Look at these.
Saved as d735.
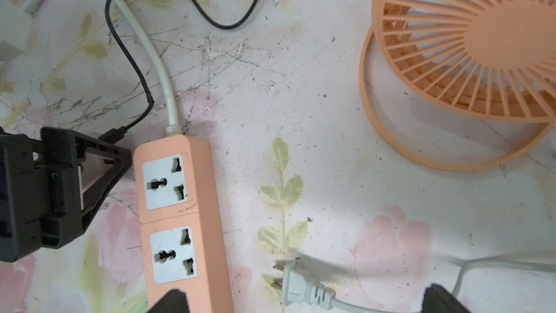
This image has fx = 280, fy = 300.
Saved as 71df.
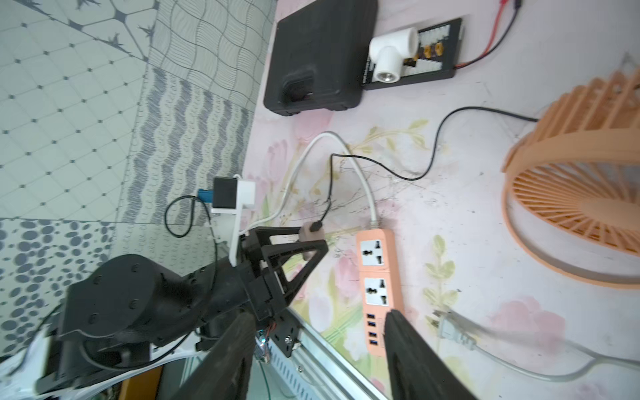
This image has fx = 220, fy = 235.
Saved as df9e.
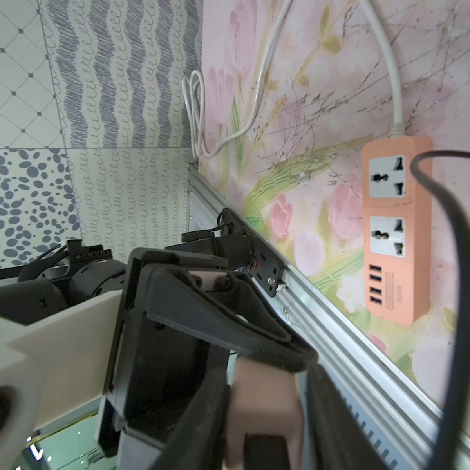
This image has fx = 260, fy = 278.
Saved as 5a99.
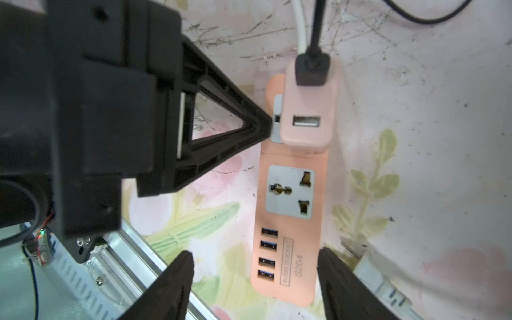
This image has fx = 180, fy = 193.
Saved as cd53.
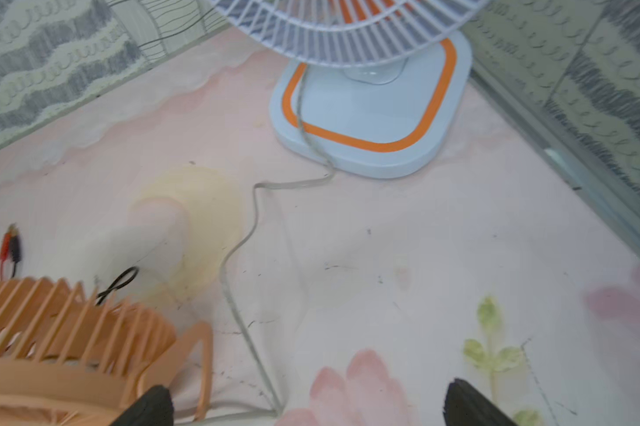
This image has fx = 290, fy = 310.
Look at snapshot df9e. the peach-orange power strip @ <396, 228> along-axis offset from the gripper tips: 151 millimeters
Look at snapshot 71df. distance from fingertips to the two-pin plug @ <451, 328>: 251 millimeters
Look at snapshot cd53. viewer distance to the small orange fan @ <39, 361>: 160 millimeters
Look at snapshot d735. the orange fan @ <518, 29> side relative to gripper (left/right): Right
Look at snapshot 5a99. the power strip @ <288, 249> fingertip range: 49 millimeters
